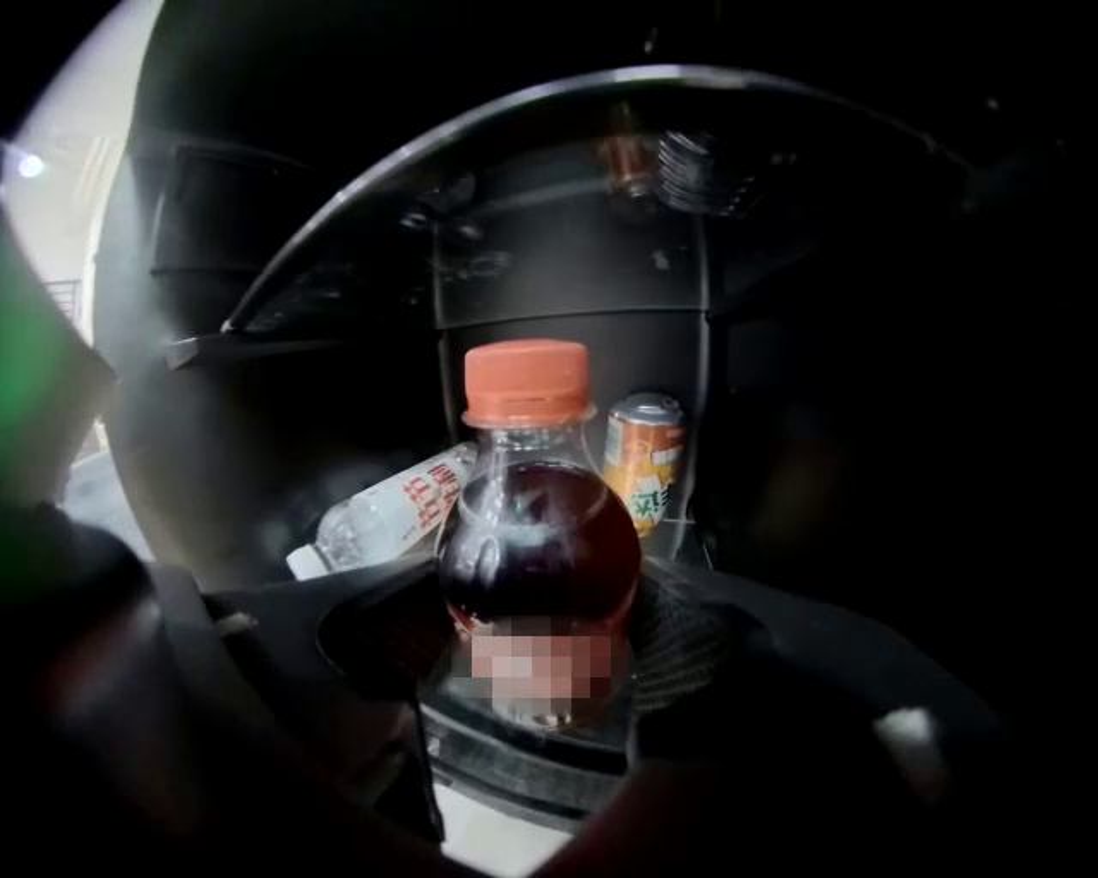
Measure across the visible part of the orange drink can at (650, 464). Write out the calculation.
Physical size: about 6.5 cm
Edge pixels: (602, 458), (678, 468)
Apparent size = sqrt((678 - 602)^2 + (468 - 458)^2) = 77 px
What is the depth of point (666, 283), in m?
0.204
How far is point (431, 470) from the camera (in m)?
0.246
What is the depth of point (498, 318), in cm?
26.8
